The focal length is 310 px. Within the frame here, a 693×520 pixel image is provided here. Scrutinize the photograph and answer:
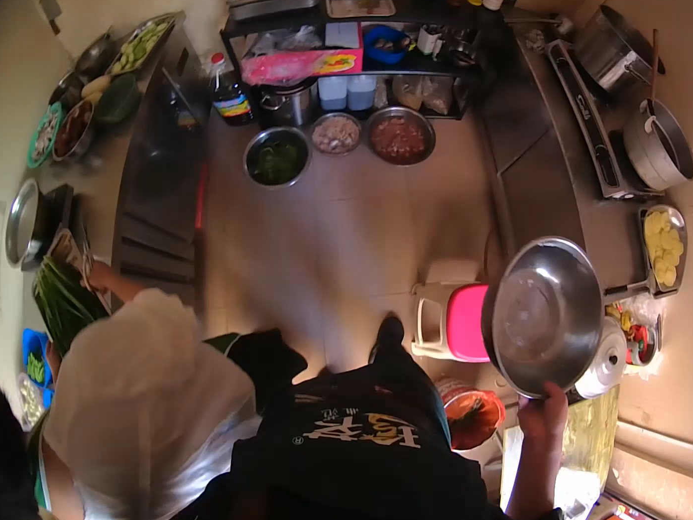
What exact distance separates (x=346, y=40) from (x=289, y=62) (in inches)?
10.24

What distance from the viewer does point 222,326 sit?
4.795 ft

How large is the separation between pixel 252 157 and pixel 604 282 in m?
1.725

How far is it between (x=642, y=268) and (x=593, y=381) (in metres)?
0.473

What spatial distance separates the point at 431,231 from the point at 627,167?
101.4 centimetres

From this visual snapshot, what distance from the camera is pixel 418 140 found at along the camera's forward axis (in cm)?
157.6

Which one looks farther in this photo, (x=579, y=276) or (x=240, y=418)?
(x=240, y=418)

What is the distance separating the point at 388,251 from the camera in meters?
1.547

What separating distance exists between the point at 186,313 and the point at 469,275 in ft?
4.321

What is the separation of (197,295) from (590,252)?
1.706 meters

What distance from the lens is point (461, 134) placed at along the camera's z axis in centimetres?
157.0

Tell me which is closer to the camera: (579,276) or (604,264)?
(579,276)

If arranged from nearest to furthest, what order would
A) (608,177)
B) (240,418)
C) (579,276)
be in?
(579,276)
(240,418)
(608,177)

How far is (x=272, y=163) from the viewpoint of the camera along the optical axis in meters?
1.529

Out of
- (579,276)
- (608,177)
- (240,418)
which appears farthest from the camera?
(608,177)

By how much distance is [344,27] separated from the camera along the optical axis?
3.573 ft

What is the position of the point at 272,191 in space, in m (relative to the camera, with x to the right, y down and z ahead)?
(-0.385, -0.349, 1.524)

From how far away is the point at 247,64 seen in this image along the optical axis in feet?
3.429

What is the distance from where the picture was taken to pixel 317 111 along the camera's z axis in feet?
5.101

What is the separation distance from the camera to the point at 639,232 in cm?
73.2

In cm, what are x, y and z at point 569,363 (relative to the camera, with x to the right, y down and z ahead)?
(35.8, 17.1, 38.0)

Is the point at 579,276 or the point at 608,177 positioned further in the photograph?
the point at 608,177

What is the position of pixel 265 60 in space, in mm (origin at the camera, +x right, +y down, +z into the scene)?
(-366, -830, 1058)
